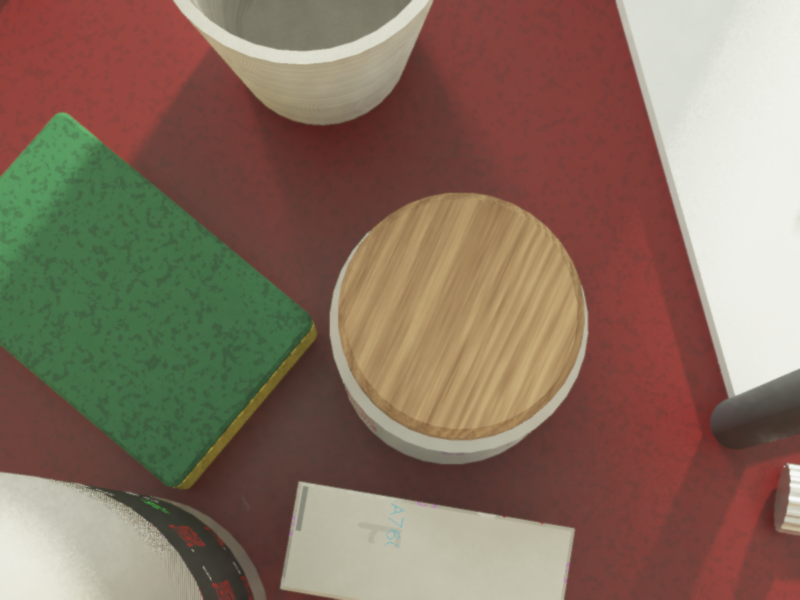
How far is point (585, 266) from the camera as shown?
20.36 inches

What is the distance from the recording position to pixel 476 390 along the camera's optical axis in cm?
41.8

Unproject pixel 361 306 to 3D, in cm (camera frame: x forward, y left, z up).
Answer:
(42.1, 0.9, -0.2)

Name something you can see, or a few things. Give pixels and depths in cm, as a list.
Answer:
- box [418,551]: 42.3 cm

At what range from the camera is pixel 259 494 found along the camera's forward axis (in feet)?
1.669

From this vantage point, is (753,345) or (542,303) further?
(753,345)

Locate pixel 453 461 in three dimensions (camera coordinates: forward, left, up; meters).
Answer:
(0.488, -0.015, -0.044)

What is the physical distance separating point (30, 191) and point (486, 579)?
169 mm

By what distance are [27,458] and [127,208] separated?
0.080 meters

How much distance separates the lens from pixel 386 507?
0.424 metres

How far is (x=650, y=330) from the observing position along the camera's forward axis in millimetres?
515

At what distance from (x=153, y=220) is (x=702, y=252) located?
0.508 ft

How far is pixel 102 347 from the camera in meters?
0.483

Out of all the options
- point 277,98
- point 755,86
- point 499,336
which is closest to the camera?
point 499,336

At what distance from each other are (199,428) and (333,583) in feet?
0.253

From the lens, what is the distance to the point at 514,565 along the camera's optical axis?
42.3 cm

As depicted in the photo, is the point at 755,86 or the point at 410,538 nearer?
the point at 410,538

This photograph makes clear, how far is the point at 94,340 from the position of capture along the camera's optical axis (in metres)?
0.484
